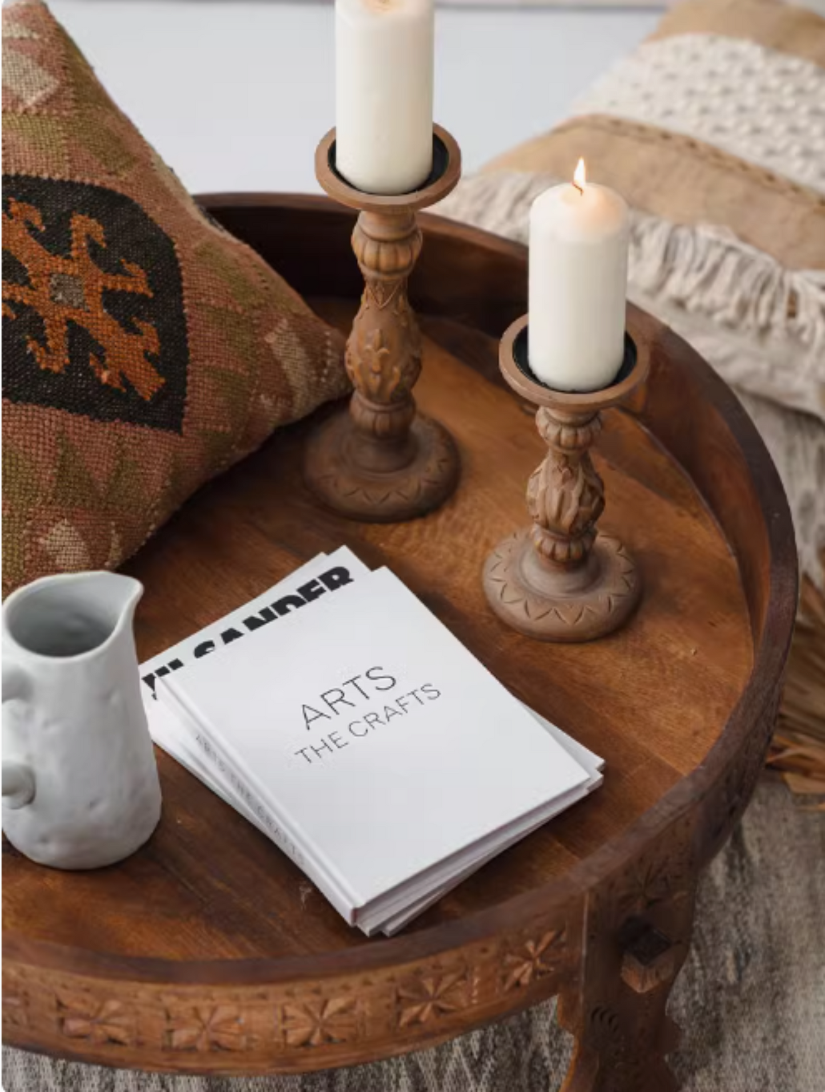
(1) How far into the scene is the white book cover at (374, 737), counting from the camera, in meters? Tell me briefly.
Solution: The depth is 1.72 m.
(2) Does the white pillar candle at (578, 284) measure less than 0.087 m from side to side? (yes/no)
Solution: yes
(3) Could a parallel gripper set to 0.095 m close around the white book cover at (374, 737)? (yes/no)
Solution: no
